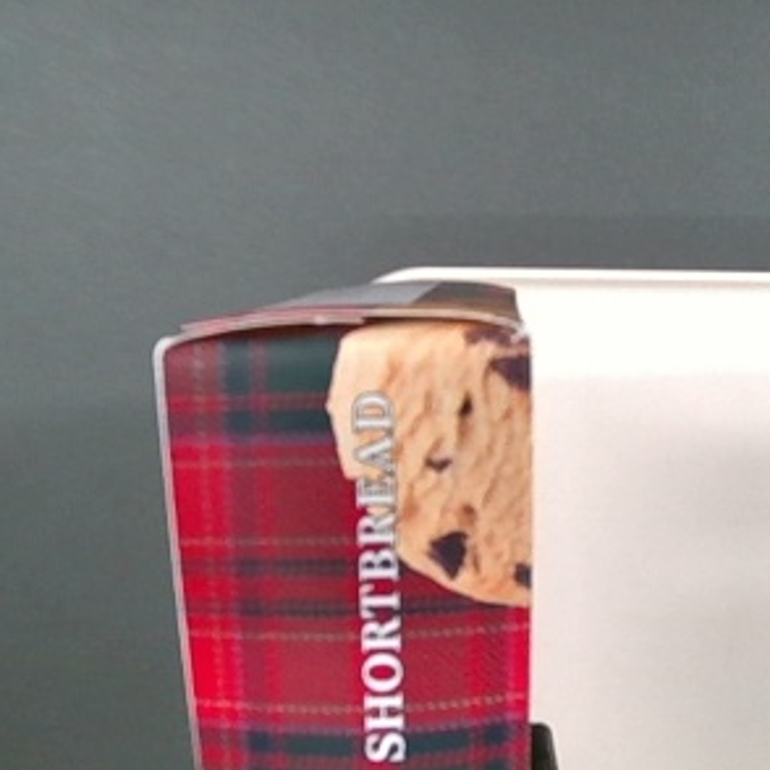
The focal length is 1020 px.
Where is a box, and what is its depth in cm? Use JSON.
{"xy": [344, 430], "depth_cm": 10.9}
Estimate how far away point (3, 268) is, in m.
0.36
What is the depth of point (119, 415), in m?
0.37
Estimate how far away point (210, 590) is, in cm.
11.6
